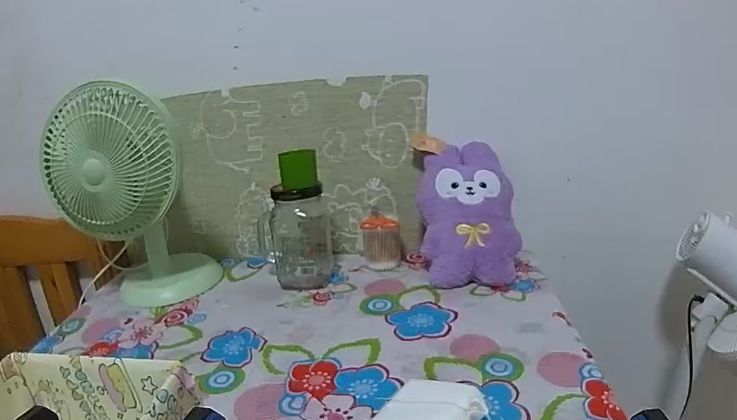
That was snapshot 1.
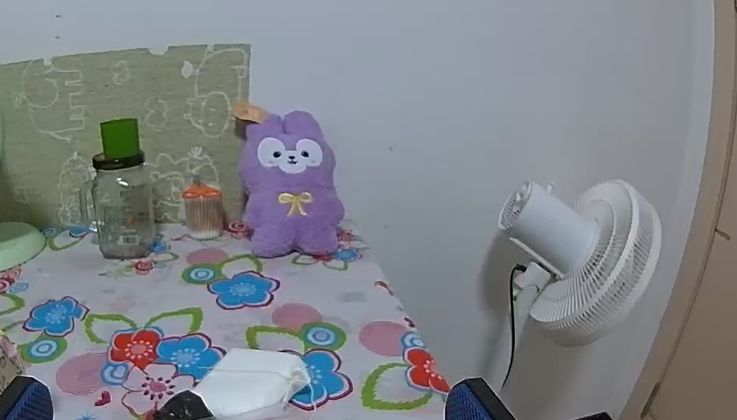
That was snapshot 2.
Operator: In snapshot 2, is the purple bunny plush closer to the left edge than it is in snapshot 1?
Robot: yes
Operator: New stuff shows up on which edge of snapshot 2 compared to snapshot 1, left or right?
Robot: right
